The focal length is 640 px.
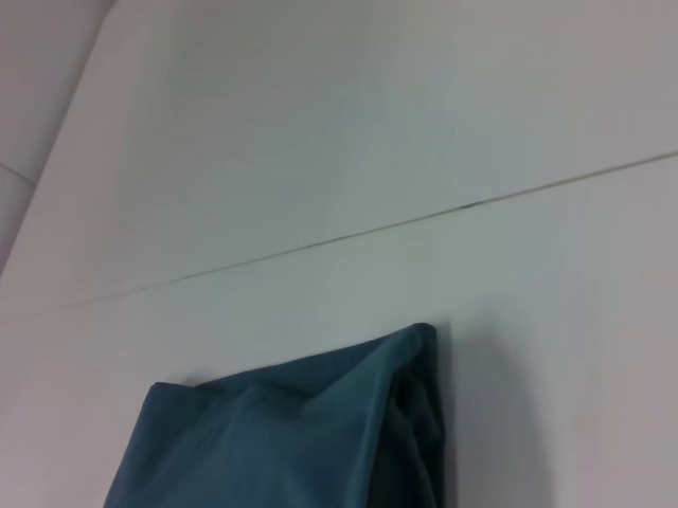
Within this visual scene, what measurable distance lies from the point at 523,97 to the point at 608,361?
201 millimetres

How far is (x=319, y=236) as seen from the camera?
0.511 meters

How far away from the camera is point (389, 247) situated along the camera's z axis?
18.09 inches

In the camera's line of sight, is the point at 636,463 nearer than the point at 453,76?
Yes

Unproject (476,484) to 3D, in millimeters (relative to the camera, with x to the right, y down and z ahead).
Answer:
(69, 121, 342)

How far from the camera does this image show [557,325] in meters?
0.355

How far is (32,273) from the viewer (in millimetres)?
815

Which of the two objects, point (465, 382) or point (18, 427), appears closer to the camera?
point (465, 382)

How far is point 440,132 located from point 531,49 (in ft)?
0.280

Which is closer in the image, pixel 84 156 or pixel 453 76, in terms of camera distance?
pixel 453 76

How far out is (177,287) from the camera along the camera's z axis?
0.599 metres

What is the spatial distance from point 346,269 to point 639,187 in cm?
20.4

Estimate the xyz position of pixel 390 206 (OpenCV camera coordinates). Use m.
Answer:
(0.033, -0.037, 0.478)

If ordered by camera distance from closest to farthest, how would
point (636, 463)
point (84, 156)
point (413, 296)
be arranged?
point (636, 463) → point (413, 296) → point (84, 156)

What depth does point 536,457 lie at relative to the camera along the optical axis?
1.081 feet

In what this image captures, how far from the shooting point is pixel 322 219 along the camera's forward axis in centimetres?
51.9

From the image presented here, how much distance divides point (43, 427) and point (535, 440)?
0.503 m

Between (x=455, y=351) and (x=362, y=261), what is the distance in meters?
0.112

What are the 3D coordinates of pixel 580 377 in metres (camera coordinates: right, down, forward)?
(0.121, 0.063, 0.334)

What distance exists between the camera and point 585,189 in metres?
0.384

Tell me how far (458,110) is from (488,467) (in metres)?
0.261

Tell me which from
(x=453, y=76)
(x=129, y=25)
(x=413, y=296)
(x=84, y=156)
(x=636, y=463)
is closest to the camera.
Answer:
(x=636, y=463)

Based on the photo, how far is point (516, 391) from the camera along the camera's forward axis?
0.352m
